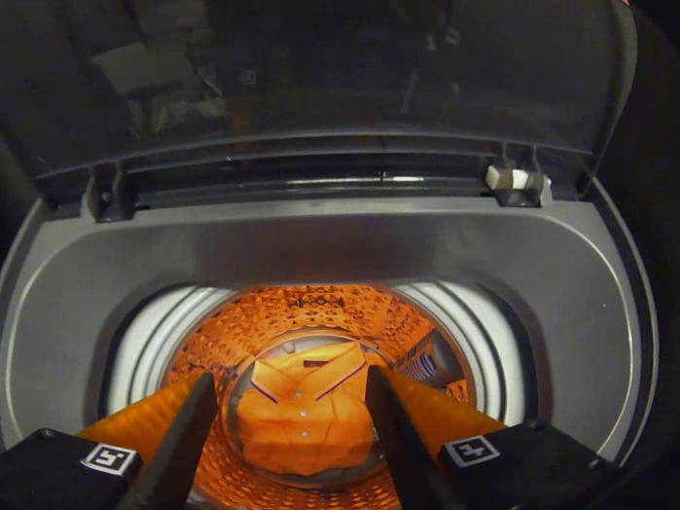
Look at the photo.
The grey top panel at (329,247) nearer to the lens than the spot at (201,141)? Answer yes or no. no
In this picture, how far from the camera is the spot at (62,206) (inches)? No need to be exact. The depth is 6 inches.
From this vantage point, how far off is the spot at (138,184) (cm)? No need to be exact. Approximately 15 centimeters.
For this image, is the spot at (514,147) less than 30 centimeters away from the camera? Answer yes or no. yes
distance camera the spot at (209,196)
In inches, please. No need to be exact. Its depth is about 6 inches.
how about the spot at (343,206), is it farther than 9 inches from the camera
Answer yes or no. no
